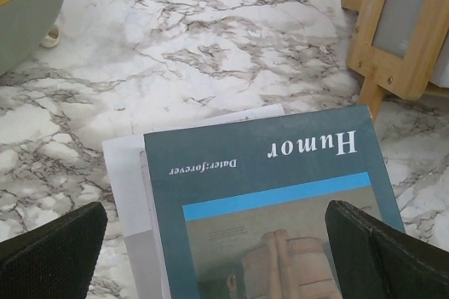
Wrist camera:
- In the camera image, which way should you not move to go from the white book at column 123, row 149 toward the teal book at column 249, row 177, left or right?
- Left.
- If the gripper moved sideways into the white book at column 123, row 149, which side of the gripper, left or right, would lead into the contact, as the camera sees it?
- Left.
